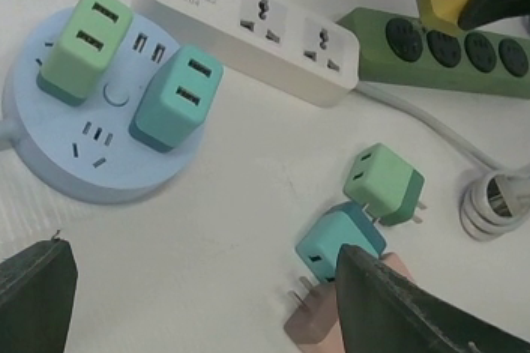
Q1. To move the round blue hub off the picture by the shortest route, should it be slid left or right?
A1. left

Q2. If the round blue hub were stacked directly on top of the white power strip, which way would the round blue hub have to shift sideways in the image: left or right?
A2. right

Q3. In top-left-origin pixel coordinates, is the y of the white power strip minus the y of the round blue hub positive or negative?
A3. negative

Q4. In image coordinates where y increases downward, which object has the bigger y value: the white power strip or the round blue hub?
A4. the round blue hub

